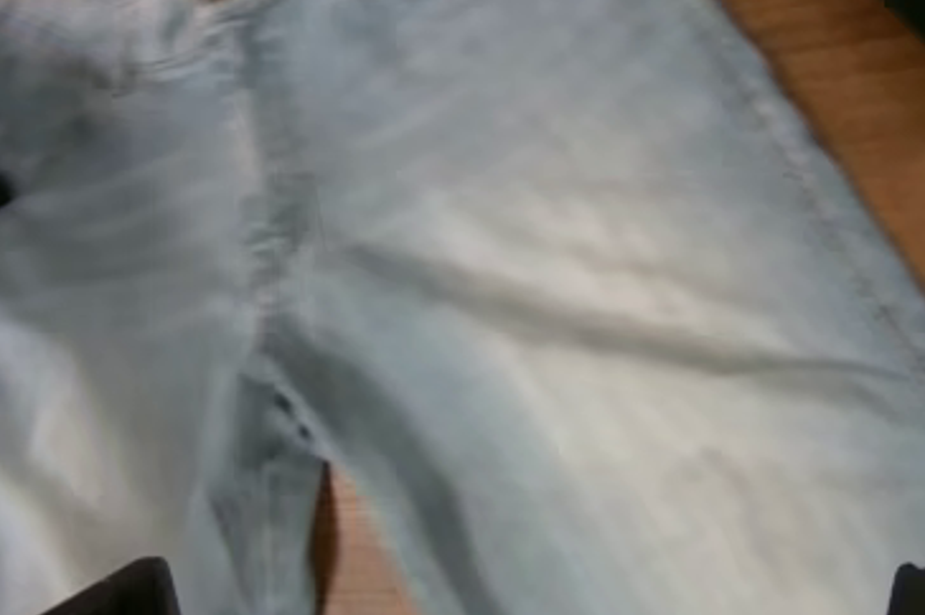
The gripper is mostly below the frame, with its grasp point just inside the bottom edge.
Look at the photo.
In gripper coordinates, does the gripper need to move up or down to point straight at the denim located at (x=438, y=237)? It's down in the gripper's frame.
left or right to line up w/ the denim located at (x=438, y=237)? The denim located at (x=438, y=237)? left.
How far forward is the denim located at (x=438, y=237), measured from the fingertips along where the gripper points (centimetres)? Roughly 27.7 cm.
